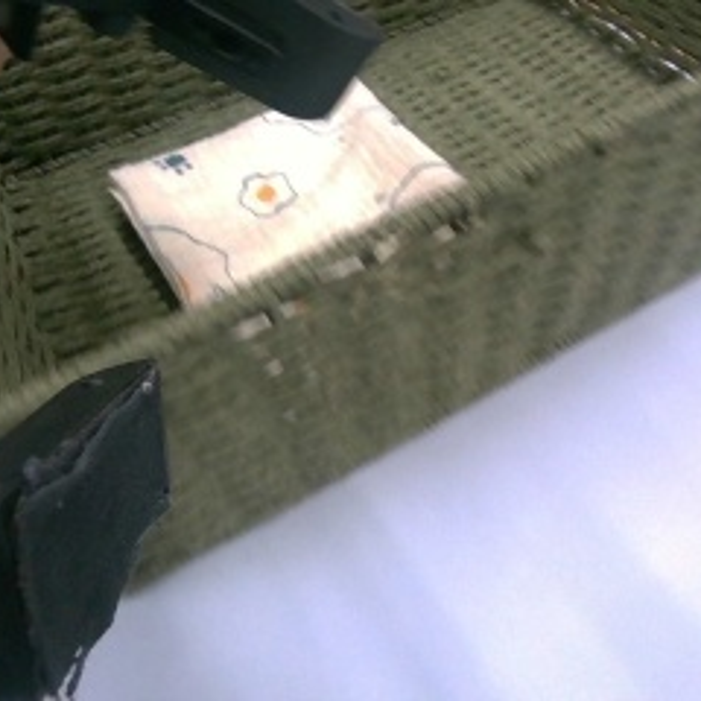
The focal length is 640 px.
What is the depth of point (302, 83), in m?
0.12
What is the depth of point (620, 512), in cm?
23.1
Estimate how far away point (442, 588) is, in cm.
22.0
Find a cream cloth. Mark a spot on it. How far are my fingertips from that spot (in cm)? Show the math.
Where the fingertips would meet: pixel (437, 387), depth ≈ 11.2 cm
Cream cloth: pixel (258, 194), depth ≈ 30.5 cm
Forward = object depth - fingertip depth = 30.5 - 11.2 = 19.3 cm
Right of the fingertips ≈ -7.1 cm
Down from the fingertips ≈ -8.1 cm
Distance = sqrt(forward^2 + right^2 + down^2) = sqrt(19.3^2 + (-7.1)^2 + (-8.1)^2) = 22.1 cm
